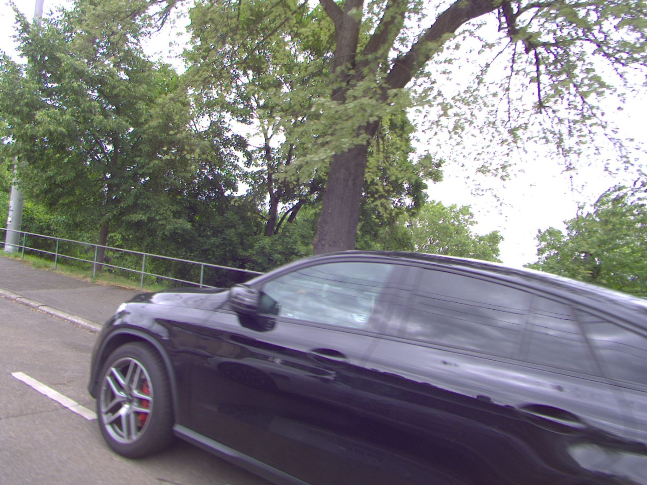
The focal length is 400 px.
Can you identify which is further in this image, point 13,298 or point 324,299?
point 13,298

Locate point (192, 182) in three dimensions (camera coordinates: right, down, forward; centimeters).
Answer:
(-512, -225, 1538)

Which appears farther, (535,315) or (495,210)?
(495,210)

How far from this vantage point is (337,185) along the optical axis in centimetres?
756

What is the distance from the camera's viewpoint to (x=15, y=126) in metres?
9.32

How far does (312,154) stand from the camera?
6251 mm

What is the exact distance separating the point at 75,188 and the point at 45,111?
7.34 ft

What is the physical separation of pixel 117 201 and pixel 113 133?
2.15 metres

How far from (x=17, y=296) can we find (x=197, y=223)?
7570mm

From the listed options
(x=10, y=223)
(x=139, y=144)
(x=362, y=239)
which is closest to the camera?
(x=139, y=144)

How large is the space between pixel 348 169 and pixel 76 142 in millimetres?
7063

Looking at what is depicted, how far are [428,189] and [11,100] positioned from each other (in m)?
15.7

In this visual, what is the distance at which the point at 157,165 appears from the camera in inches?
413

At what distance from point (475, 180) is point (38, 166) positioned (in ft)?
38.6

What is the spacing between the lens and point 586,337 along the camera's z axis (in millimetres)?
1770

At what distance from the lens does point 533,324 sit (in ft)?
6.24

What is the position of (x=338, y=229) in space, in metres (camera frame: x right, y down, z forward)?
(0.28, -0.22, 7.49)

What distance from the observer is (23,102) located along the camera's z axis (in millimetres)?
9376

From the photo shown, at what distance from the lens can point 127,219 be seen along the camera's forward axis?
10.7 m

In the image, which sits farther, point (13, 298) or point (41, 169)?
point (41, 169)

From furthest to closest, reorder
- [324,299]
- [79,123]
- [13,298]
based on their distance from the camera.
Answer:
1. [79,123]
2. [13,298]
3. [324,299]

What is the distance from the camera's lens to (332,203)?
755 cm

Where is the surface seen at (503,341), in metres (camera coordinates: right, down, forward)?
(1.43, 0.77, 3.25)
